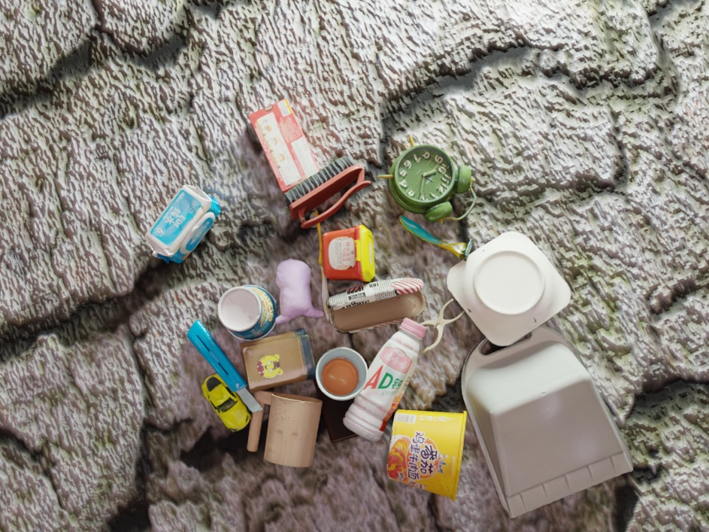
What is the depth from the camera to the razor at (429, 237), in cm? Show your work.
Edges: (399, 220), (472, 247)
Actual size parallel to the image plane ~ 13.1 cm
Size in pixels = sqrt((472 - 399)**2 + (247 - 220)**2) = 78 px
Focal length ~ 690 px
Depth = focal length * actual size / size in pixels = 690 * 13.1 / 78 = 115.9 cm
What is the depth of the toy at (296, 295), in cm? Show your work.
Edges: (289, 258), (289, 321)
Actual size parallel to the image plane ~ 10.6 cm
Size in pixels = 321 - 258 = 63 px
Depth = focal length * actual size / size in pixels = 690 * 10.6 / 63 = 116.1 cm
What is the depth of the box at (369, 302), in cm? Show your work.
Edges: (327, 315), (422, 293)
Actual size parallel to the image plane ~ 16.0 cm
Size in pixels = sqrt((422 - 327)**2 + (315 - 293)**2) = 98 px
Depth = focal length * actual size / size in pixels = 690 * 16.0 / 98 = 112.7 cm
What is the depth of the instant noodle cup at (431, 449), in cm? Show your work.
Edges: (453, 412), (453, 501)
Actual size parallel to the image plane ~ 13.8 cm
Size in pixels = 501 - 412 = 89 px
Depth = focal length * actual size / size in pixels = 690 * 13.8 / 89 = 107.0 cm
